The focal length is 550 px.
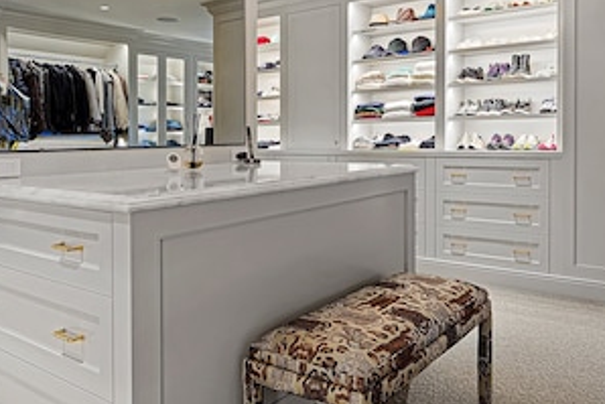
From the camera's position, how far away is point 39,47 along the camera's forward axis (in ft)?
7.74

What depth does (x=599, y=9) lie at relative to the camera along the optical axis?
3477mm

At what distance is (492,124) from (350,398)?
3.82 m

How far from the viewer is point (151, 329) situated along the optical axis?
152 cm

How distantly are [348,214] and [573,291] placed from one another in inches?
95.2

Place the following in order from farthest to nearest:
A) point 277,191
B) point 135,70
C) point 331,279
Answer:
point 135,70 → point 331,279 → point 277,191

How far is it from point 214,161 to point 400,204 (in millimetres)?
1104

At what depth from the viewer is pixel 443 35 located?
14.6 feet

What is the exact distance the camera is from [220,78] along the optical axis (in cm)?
306

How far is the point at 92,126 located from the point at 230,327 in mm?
1274

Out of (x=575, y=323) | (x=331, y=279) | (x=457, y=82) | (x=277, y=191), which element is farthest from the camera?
(x=457, y=82)

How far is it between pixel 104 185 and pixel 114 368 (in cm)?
64

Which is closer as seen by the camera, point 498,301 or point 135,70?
point 135,70

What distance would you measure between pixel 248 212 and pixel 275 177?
40 cm

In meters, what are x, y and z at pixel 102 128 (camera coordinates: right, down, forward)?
(-0.87, -0.34, 2.58)

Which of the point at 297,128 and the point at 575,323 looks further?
the point at 297,128

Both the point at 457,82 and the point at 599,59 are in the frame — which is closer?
the point at 599,59

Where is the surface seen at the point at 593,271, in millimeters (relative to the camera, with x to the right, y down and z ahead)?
(2067, 487, 3689)

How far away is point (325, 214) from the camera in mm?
2110

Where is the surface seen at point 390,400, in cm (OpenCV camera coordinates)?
(39, 85, 241)

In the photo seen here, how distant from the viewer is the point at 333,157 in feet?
17.6

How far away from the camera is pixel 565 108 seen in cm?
373

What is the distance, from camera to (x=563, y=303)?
3.66 metres
